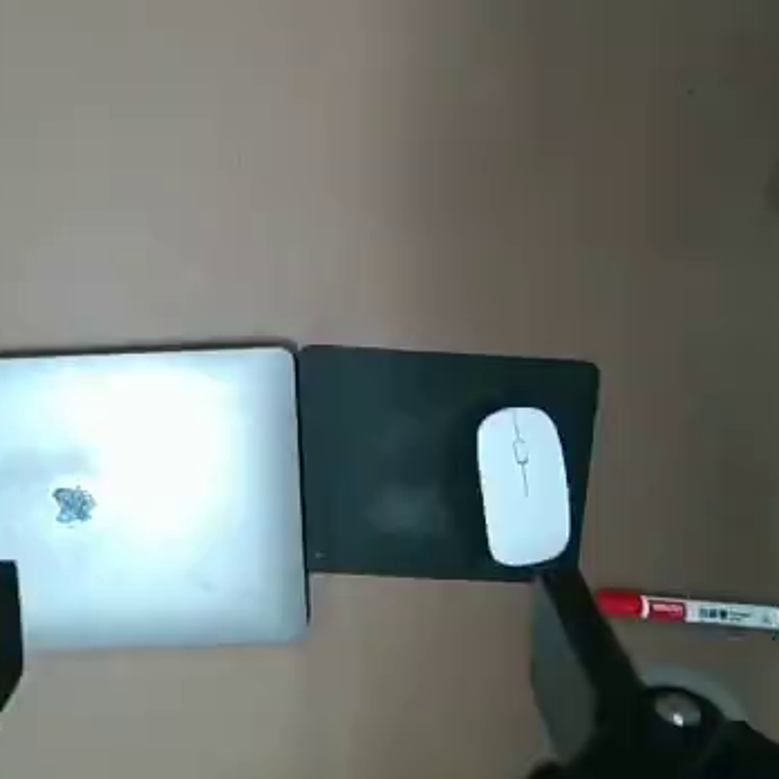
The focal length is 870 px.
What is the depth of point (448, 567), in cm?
61.2
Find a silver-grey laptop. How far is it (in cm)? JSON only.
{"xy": [133, 477], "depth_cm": 58.9}
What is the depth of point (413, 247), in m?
0.581
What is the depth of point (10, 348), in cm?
58.4
